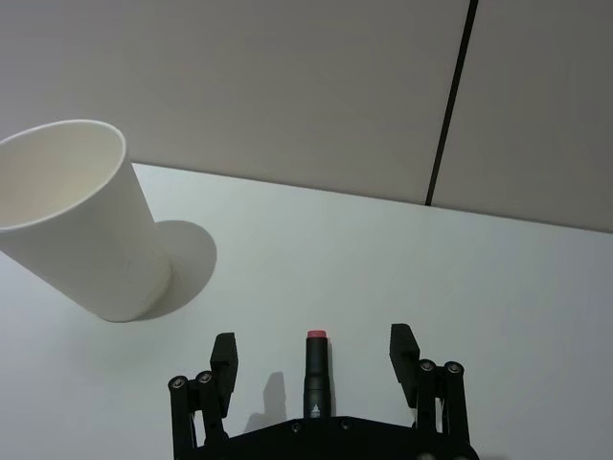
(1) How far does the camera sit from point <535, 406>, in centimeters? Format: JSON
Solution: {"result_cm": 21.0}
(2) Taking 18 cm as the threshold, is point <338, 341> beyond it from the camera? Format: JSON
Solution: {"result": true}
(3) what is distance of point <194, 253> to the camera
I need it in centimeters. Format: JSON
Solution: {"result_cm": 29.5}
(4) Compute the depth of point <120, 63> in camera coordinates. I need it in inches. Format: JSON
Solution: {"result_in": 11.8}
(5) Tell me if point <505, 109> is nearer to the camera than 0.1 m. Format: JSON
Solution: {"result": false}
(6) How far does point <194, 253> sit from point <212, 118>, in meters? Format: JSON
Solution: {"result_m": 0.113}
